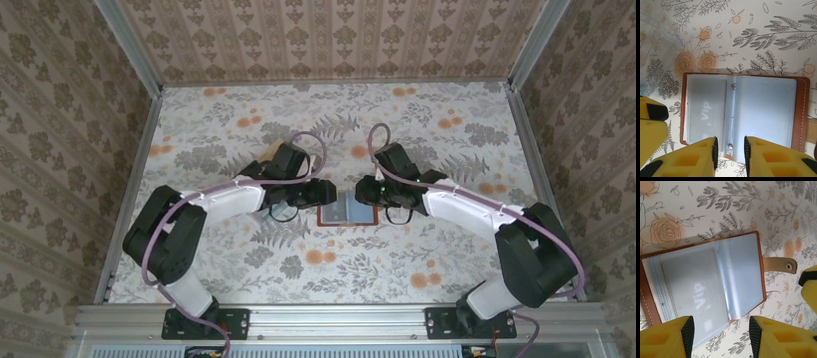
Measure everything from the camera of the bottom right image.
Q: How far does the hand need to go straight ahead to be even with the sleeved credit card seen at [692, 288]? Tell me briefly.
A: 1.6 inches more.
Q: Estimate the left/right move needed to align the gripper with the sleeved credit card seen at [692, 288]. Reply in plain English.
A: Roughly 1.0 inches left for the sleeved credit card seen at [692, 288].
